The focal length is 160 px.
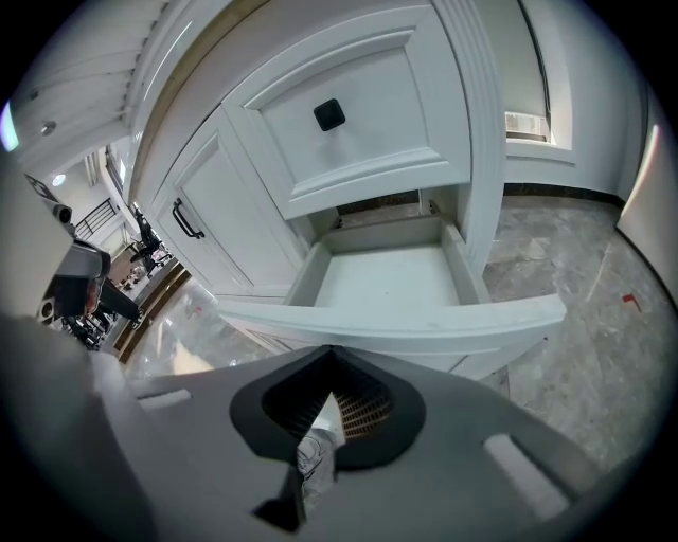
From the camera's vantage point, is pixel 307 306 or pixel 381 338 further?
pixel 307 306

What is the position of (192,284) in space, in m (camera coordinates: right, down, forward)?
(-1.747, 0.195, 1.547)

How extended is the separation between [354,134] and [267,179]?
147 mm

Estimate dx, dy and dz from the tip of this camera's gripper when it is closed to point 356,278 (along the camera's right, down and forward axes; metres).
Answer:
(0.046, -0.032, 0.205)

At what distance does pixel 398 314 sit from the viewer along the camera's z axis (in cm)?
9.8

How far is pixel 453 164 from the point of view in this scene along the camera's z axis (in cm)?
14.9

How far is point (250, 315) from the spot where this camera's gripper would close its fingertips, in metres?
0.082

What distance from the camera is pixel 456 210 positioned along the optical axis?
0.765ft

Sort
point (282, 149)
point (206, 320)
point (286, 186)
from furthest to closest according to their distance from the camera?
1. point (206, 320)
2. point (286, 186)
3. point (282, 149)

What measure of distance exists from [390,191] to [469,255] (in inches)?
5.47

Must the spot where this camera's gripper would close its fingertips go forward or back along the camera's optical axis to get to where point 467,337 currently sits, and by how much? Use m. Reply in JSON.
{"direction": "back", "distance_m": 0.031}

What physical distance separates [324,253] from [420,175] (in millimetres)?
233

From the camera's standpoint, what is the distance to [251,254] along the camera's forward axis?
38.2 cm

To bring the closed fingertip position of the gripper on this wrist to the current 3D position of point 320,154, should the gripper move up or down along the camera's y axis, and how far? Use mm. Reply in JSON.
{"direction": "up", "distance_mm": 207}

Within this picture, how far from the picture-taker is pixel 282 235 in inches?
11.90

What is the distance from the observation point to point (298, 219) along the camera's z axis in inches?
11.81

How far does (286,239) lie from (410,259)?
9.71 inches

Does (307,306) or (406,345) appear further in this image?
(307,306)

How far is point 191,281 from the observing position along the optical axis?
5.409 feet

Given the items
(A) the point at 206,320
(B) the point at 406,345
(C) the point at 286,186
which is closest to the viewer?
(B) the point at 406,345

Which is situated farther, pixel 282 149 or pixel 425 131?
pixel 282 149

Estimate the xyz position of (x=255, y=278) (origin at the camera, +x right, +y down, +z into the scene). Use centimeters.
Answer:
(-24.9, 3.3, 46.3)

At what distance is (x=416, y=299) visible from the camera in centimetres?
23.9

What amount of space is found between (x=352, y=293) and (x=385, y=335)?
195 mm

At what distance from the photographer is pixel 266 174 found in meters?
0.218

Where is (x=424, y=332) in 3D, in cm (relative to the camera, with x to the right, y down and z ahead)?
(5.3, 3.9, 8.6)

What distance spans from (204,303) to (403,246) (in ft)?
4.938
